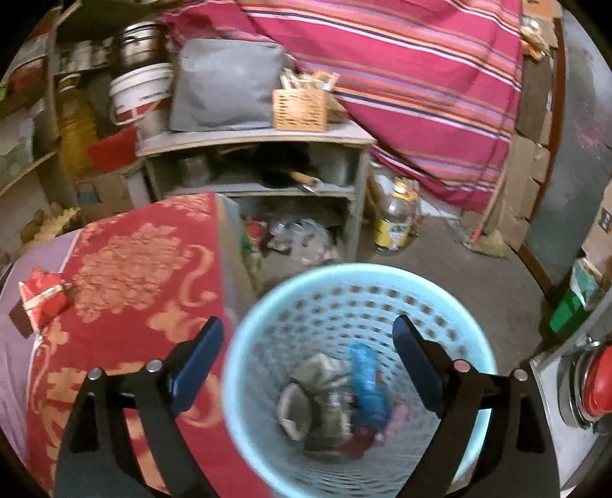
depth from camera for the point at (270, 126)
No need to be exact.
~67 centimeters
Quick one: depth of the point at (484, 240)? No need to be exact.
~108 centimeters
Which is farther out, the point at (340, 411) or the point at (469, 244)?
The point at (469, 244)
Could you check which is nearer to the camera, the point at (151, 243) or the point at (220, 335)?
The point at (220, 335)
